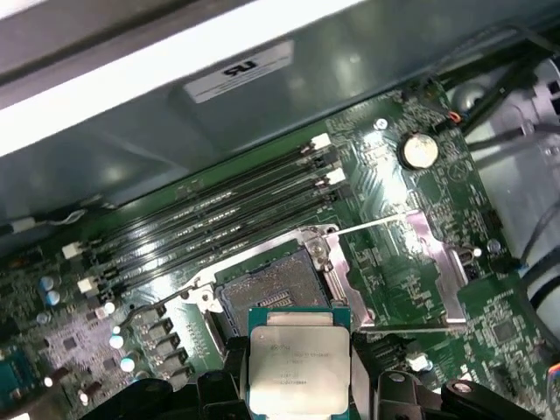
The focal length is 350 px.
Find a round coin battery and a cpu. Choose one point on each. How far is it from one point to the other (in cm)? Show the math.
Round coin battery: at (419, 149), depth ≈ 20.0 cm
Cpu: at (299, 359), depth ≈ 14.8 cm
Difference across the image ≈ 12.3 cm
Depth difference = 20.0 - 14.8 = 5.2 cm
Total distance = √(difference across the image² + depth difference²) = √(12.3² + 5.2²) = 13.4 cm
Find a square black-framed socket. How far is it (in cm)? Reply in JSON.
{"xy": [267, 293], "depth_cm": 20.3}
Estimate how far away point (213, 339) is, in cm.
20.2
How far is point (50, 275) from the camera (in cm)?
20.0
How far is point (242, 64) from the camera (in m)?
0.088
